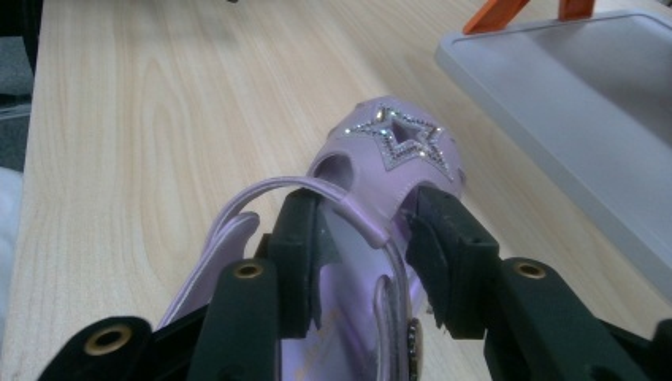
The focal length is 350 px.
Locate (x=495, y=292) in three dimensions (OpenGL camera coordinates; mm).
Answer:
(31, -20, -68)

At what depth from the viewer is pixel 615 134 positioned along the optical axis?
220 millimetres

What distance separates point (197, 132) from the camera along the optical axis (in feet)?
0.634

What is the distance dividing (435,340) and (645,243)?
0.119m

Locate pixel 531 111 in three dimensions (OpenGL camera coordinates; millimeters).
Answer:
(129, 52, -225)

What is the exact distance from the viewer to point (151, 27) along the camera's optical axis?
0.252 m

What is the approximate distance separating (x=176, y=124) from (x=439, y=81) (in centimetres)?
17.8

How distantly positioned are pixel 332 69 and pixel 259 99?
0.198ft

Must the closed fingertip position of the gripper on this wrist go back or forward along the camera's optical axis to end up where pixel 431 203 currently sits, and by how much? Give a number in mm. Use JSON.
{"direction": "back", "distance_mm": 23}

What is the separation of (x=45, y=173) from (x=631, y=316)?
280 millimetres

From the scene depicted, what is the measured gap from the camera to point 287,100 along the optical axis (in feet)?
0.715

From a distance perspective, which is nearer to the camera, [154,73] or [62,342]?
[62,342]

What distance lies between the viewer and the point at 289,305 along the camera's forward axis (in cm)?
7.2

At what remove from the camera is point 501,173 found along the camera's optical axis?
0.646ft

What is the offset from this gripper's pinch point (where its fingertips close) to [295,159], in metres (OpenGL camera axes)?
(-0.031, 0.023, -0.076)

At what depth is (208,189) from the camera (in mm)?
170

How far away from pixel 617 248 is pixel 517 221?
0.167 ft

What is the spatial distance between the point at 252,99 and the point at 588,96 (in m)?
0.233

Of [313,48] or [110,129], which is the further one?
[313,48]

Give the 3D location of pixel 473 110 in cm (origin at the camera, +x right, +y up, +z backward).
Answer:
(9.2, 5.4, -23.0)

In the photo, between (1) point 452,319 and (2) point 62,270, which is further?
(2) point 62,270

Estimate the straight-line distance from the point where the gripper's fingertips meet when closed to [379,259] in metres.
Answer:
0.023

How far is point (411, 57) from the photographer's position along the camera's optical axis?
26.3 cm

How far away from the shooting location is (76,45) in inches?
9.08

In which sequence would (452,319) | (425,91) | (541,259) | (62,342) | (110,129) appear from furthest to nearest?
1. (425,91)
2. (110,129)
3. (541,259)
4. (62,342)
5. (452,319)

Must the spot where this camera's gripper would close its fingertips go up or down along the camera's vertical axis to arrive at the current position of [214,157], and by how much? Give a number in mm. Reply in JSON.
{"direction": "up", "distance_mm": 24}

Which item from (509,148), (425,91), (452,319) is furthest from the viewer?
(425,91)
